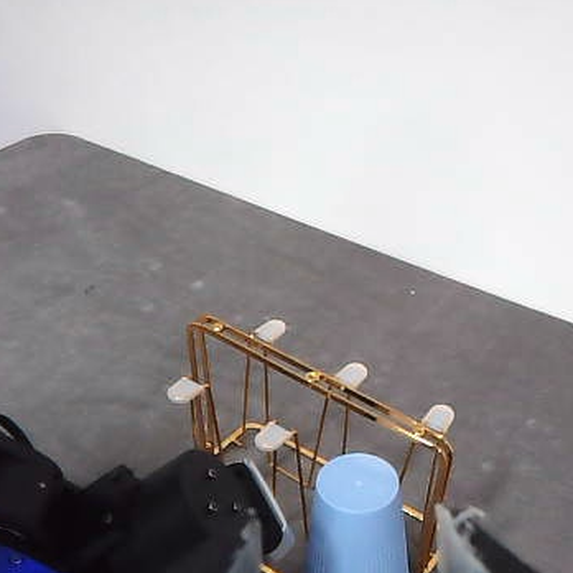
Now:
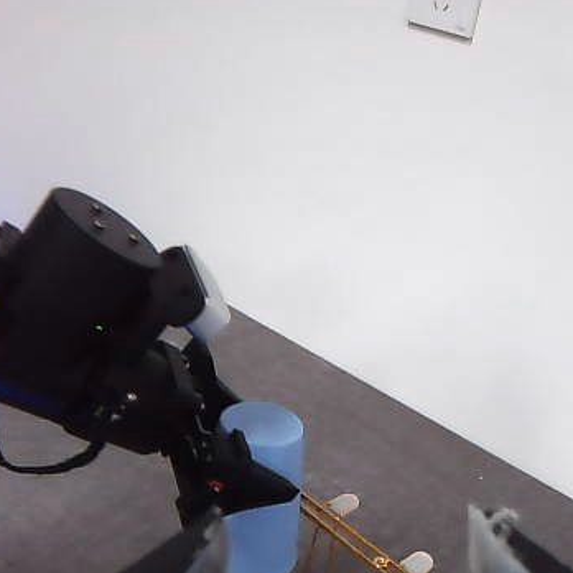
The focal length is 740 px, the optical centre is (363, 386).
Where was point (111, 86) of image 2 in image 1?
out of view
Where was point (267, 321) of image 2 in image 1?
[167, 166]
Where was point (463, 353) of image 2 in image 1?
[377, 165]
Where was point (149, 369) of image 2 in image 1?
moved
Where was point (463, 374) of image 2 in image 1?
[380, 189]
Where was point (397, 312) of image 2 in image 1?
[302, 131]
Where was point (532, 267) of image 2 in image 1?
[434, 56]
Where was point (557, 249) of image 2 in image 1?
[457, 31]
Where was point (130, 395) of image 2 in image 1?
moved
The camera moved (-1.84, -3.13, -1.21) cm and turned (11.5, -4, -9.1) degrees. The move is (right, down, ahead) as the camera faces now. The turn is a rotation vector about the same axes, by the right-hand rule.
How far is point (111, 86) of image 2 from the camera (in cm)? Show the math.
Same point in image 1: out of view, so can't triangulate
Estimated depth ≈ 112.3 cm
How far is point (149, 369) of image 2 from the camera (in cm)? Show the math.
Same point in image 1: it moved, so can't triangulate
Estimated depth ≈ 39.8 cm
